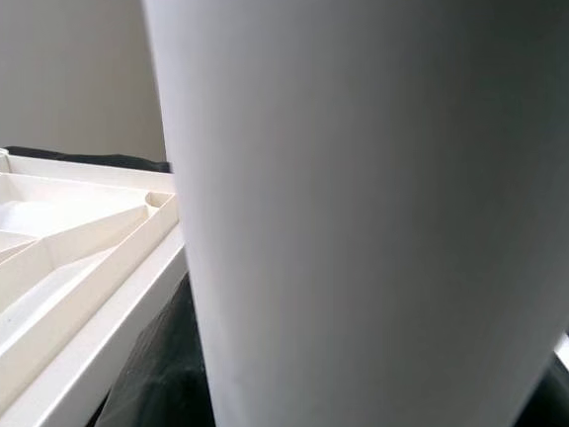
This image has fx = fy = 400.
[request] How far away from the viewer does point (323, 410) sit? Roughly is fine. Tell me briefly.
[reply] 0.06 m from the camera.
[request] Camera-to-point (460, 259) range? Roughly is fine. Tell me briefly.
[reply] 0.05 m or so.
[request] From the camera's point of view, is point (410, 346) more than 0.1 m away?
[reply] Nope.
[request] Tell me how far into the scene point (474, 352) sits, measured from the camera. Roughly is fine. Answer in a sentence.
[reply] The camera is 0.05 m from point (474, 352).
